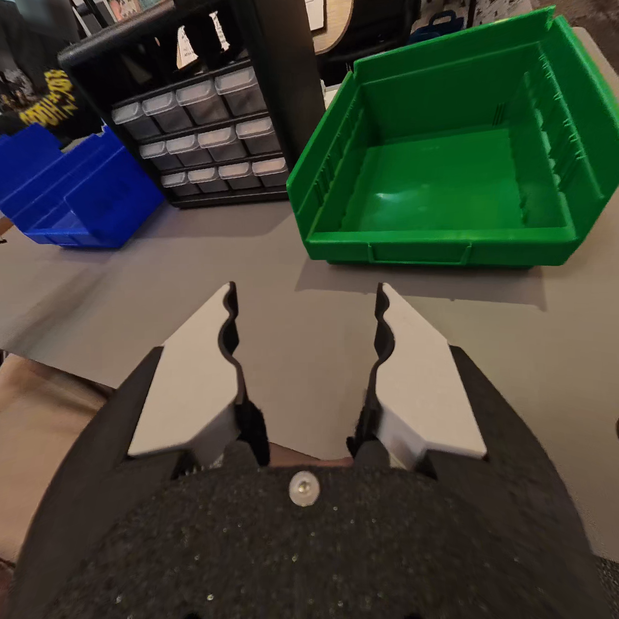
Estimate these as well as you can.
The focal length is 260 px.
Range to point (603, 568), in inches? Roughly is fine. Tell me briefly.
From the viewpoint of this photo, point (603, 568) is 5 inches away.

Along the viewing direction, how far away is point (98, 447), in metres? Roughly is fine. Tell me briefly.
Point (98, 447) lies at roughly 0.06 metres from the camera.

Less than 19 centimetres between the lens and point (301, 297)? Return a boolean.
false

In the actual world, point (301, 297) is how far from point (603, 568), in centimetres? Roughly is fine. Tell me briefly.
Between point (301, 297) and point (603, 568), the distance is 26 centimetres.

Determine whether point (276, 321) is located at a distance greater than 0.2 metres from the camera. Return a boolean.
true

